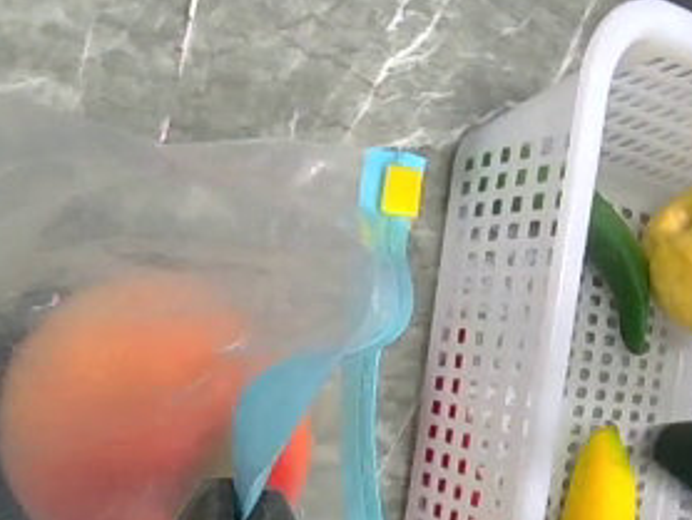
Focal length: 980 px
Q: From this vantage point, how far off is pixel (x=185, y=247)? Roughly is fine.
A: about 14in
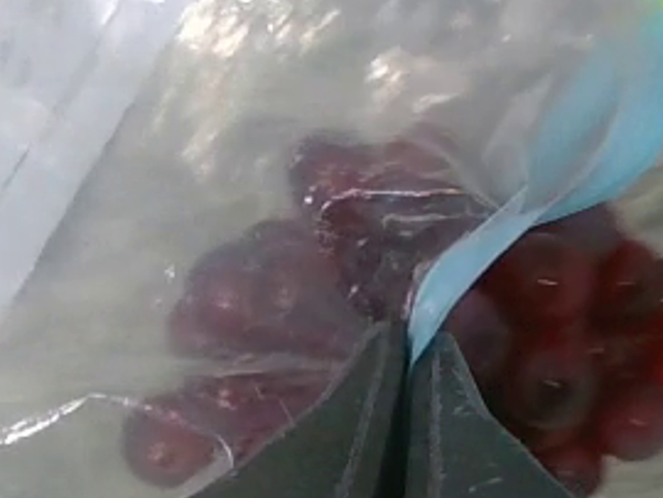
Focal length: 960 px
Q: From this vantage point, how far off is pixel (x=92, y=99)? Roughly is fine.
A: about 10in
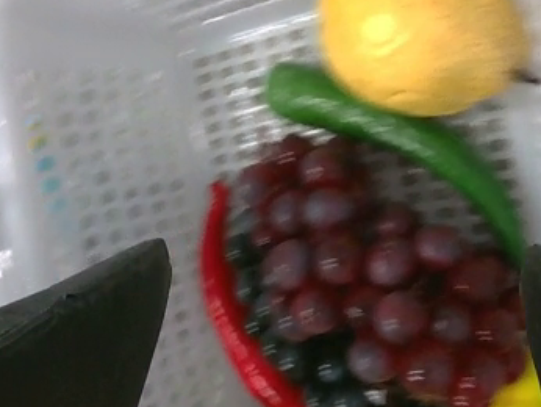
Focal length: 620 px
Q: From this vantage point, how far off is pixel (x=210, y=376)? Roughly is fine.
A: about 14in
